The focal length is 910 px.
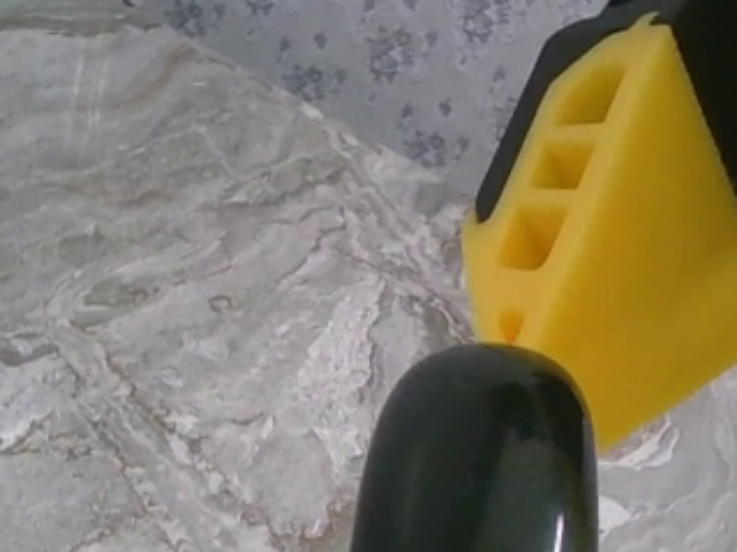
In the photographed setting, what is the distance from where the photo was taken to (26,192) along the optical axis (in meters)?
0.520

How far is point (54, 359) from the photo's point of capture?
43.7 centimetres

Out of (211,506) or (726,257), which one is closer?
(726,257)

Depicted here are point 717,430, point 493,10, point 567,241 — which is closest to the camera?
point 567,241

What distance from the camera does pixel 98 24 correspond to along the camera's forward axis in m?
0.684

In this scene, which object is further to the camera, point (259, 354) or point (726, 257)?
point (259, 354)

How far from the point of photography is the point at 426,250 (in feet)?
1.966

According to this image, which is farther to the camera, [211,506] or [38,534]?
[211,506]

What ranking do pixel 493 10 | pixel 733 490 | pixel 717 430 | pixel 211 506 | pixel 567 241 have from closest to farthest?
pixel 567 241
pixel 211 506
pixel 733 490
pixel 717 430
pixel 493 10

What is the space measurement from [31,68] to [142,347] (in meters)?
0.250

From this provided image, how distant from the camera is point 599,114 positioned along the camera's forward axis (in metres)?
0.136

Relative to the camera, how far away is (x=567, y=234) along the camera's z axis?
12.0cm

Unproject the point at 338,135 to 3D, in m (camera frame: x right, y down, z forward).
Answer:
(-0.020, -0.102, 0.676)

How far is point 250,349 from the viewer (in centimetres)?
48.1

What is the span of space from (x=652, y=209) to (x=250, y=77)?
601mm

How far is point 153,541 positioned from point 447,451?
340mm

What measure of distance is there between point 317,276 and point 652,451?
0.224 metres

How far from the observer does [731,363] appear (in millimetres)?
141

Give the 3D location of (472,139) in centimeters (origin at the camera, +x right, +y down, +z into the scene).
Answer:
(8.5, -11.0, 73.9)

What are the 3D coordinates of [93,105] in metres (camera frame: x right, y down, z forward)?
(-0.174, -0.109, 0.606)

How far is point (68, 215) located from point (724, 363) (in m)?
0.437

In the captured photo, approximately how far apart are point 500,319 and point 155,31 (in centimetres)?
63.6

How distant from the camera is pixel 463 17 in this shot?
695 mm
